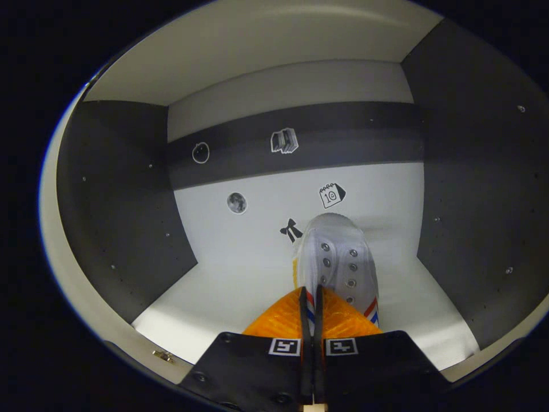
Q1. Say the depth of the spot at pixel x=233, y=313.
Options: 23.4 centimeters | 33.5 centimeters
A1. 23.4 centimeters

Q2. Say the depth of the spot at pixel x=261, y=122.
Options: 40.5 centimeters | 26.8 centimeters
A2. 26.8 centimeters

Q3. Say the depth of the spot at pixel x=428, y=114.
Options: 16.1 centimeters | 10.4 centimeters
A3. 16.1 centimeters

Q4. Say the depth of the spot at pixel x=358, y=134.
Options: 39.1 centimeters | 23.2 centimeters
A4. 23.2 centimeters

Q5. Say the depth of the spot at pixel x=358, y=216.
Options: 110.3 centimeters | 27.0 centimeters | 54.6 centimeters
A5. 27.0 centimeters

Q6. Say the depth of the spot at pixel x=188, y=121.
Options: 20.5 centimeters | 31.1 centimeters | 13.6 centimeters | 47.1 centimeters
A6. 31.1 centimeters

